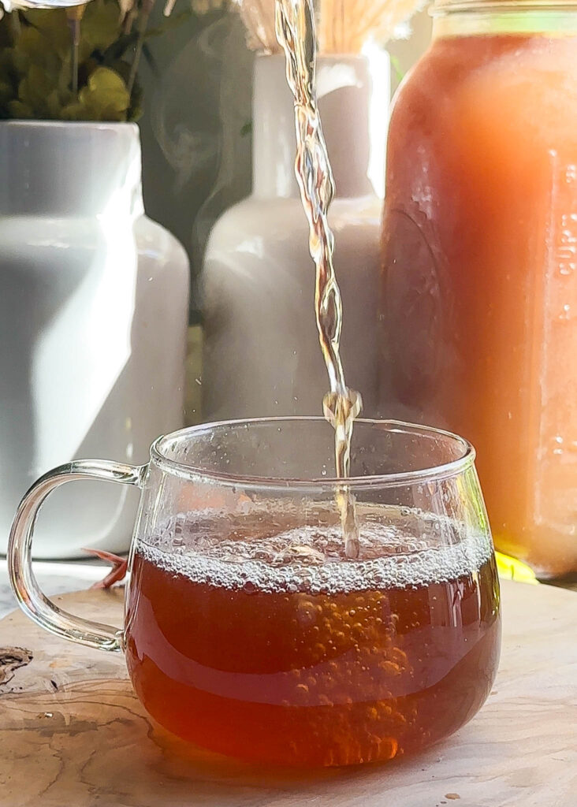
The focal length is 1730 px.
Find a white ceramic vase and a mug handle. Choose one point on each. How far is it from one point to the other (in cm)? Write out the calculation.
White ceramic vase: pixel (280, 255), depth ≈ 63.7 cm
Mug handle: pixel (24, 552), depth ≈ 44.3 cm
Gap in the image plane ≈ 11.3 cm
Depth gap = 63.7 - 44.3 = 19.4 cm
Straight-line distance = √(gap in the image plane² + depth gap²) = √(11.3² + 19.4²) = 22.5 cm
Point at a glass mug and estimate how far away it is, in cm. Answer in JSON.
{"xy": [295, 587], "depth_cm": 39.4}
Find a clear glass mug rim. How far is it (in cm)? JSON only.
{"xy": [312, 481], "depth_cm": 39.7}
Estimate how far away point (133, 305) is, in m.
0.614
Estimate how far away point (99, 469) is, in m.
0.435
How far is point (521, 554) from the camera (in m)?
0.597
